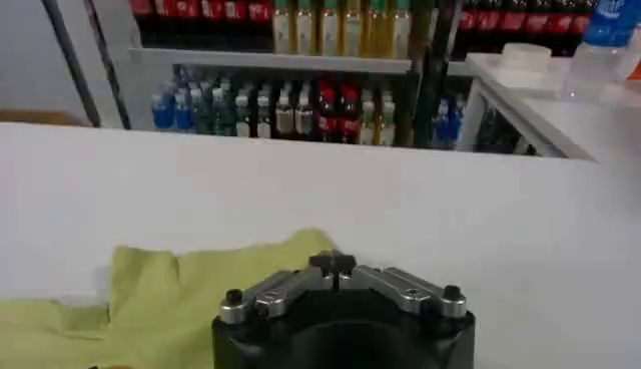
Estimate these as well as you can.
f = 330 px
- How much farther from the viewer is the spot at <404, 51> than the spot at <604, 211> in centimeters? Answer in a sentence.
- Depth difference is 70.9 cm.
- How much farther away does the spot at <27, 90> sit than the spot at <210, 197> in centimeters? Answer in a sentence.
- The spot at <27, 90> sits 143.6 cm further back.
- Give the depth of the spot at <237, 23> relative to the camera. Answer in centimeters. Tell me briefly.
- Somewhere near 100.8 cm.
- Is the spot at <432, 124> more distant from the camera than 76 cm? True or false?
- True.
